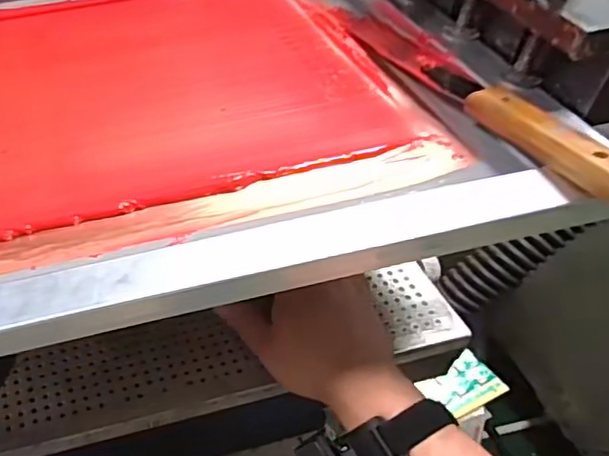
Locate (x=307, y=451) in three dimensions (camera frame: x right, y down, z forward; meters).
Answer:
(0.001, 0.163, 0.416)

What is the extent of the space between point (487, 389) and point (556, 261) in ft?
2.358

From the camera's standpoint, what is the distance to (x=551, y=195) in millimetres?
347

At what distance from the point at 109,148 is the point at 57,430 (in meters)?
0.204

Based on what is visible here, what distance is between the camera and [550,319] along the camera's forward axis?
1382 millimetres

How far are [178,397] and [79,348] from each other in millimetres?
93

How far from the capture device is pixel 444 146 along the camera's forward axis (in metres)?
0.400

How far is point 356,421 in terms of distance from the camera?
1.291ft

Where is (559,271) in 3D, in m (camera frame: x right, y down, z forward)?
(0.485, 0.102, 1.333)

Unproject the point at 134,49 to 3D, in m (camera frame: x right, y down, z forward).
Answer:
(-0.136, -0.137, 0.466)

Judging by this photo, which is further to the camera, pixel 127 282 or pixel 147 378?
pixel 147 378

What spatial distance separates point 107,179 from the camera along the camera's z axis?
0.340 metres

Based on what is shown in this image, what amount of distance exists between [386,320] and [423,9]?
238 millimetres

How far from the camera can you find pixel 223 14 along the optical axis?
0.514 metres

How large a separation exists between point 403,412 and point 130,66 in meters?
0.317

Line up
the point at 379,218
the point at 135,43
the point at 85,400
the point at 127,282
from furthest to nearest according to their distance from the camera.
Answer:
the point at 135,43
the point at 85,400
the point at 379,218
the point at 127,282

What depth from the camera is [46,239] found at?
29.8cm

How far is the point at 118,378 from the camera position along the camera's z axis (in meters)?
0.420

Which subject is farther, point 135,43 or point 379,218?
point 135,43

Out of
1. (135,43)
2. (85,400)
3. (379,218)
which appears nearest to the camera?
(379,218)

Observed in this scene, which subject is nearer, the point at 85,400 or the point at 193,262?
the point at 193,262

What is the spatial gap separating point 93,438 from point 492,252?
702 mm

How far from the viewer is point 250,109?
41.0 centimetres
